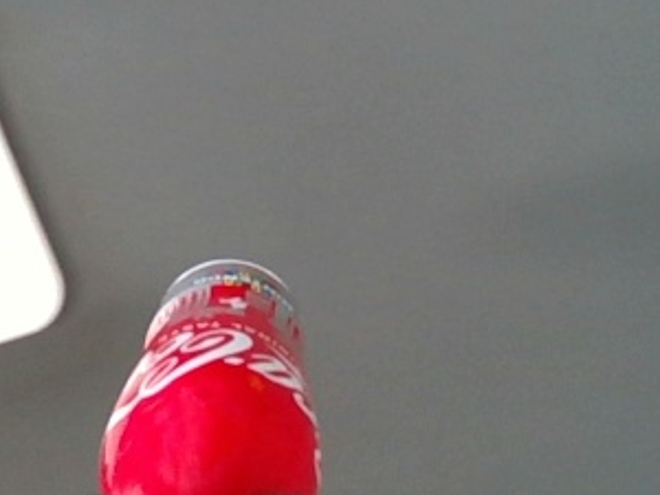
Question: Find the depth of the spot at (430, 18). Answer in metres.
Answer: 0.530 metres

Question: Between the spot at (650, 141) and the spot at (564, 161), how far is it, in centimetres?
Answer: 5.5 centimetres

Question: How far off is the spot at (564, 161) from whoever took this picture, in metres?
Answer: 0.560 metres

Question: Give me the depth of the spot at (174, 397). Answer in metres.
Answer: 0.169 metres

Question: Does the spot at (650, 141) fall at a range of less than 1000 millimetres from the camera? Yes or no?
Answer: yes

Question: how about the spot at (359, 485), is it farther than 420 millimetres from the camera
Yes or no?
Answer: yes

